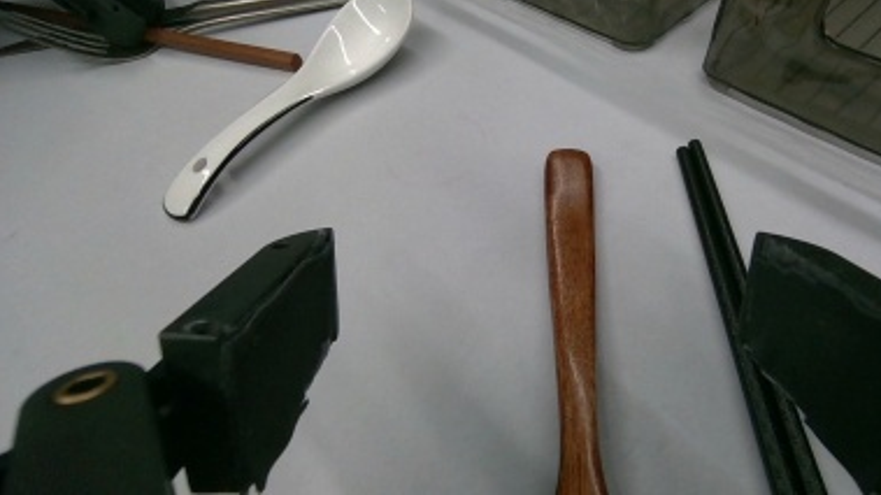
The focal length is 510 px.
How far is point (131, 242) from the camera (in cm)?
17.8
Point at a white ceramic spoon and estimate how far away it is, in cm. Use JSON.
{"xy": [363, 36], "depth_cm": 21.9}
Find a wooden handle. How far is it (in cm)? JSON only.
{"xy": [568, 163], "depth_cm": 16.7}
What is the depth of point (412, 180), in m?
0.180
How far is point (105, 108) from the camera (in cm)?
23.2
